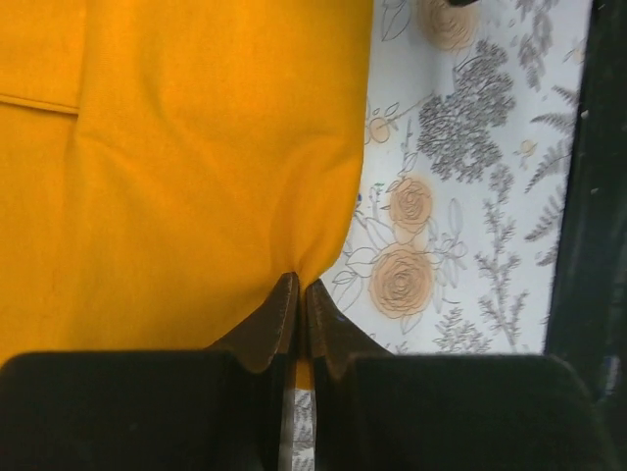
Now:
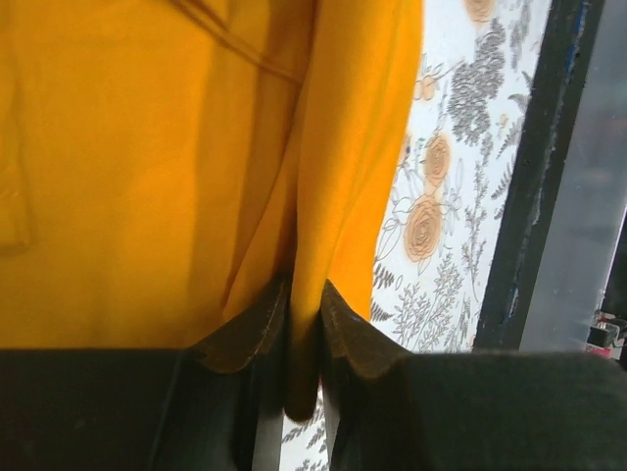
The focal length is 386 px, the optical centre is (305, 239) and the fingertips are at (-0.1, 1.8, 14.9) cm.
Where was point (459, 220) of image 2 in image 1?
[467, 269]
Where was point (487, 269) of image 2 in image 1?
[539, 328]
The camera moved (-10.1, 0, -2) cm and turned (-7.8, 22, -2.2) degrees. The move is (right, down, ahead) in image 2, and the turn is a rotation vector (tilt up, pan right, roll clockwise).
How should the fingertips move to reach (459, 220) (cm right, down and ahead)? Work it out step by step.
In image 1: (467, 269)
Lens distortion: small
With the camera's turn undone = (467, 269) rotated by (7.8, -22, 2.2) degrees = (310, 218)
Parallax in x = 310 - 459 = -149 px
Pixels from centre = 310 - 305 = 5 px
Depth = (focal length * move right - pixels from centre * move ahead) / parallax = (386 * (-10.1) - 5 * (-2)) / (-149) = (-3898.6 - (-10)) / (-149) = -3888.6 / (-149) = 26.1 cm
Right of the camera = (x - centre x) * depth / focal length = (459 - 305) * 26.1 / 386 = 10.4 cm
Down from the camera = (y - centre y) * depth / focal length = (220 - 239) * 26.1 / 386 = -1.3 cm
Offset = (right, down, depth) - fingertips = (10.4, -1.3, 26.1) - (-0.1, 1.8, 14.9) = (10.5, -3.1, 11.2) cm
Is that point where the fingertips would close? no
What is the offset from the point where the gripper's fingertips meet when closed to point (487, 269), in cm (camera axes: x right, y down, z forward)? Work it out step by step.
In image 1: (539, 328)
Lens distortion: small
With the camera's turn undone = (539, 328) rotated by (7.8, -22, 2.2) degrees = (363, 270)
Parallax in x = 363 - 487 = -124 px
Pixels from centre = 363 - 305 = 58 px
Depth = (focal length * move right - pixels from centre * move ahead) / parallax = (386 * (-10.1) - 58 * (-2)) / (-124) = (-3898.6 - (-116)) / (-124) = -3782.6 / (-124) = 30.5 cm
Right of the camera = (x - centre x) * depth / focal length = (487 - 305) * 30.5 / 386 = 14.4 cm
Down from the camera = (y - centre y) * depth / focal length = (269 - 239) * 30.5 / 386 = 2.4 cm
Offset = (right, down, depth) - fingertips = (14.4, 2.4, 30.5) - (-0.1, 1.8, 14.9) = (14.5, 0.6, 15.6) cm
Is that point where the fingertips would close? no
